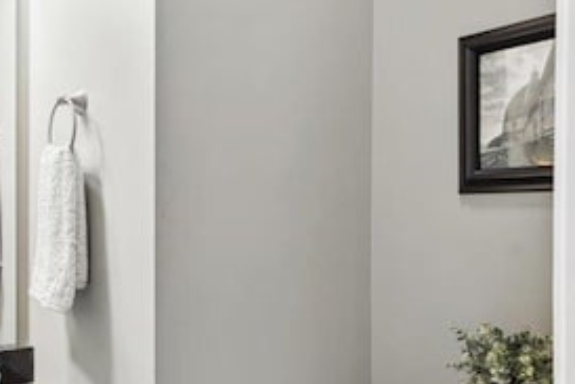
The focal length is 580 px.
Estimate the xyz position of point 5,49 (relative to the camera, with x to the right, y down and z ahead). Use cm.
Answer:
(-80, -41, 155)

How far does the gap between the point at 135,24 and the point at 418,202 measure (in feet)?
2.75

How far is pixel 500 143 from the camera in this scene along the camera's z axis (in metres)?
1.48

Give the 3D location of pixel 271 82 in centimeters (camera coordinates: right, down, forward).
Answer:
(-5, -25, 143)

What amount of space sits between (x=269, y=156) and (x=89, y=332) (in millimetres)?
611

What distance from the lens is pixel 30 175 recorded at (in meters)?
1.58

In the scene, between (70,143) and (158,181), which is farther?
(70,143)

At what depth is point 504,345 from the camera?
129 cm

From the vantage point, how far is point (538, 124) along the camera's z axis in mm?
1428

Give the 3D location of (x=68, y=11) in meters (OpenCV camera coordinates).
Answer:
(-0.57, -0.47, 1.45)

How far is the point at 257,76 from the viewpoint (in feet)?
4.57

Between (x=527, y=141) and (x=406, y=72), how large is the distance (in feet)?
1.19

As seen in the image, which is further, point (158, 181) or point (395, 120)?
point (395, 120)

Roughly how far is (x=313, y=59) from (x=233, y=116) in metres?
0.31

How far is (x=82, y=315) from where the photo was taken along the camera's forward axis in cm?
137

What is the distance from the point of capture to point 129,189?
125cm

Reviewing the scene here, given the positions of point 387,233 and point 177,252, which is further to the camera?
point 387,233

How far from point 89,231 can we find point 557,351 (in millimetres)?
1115

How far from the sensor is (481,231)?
151 cm

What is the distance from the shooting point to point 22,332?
1.54 meters

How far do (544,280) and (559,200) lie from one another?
0.99m
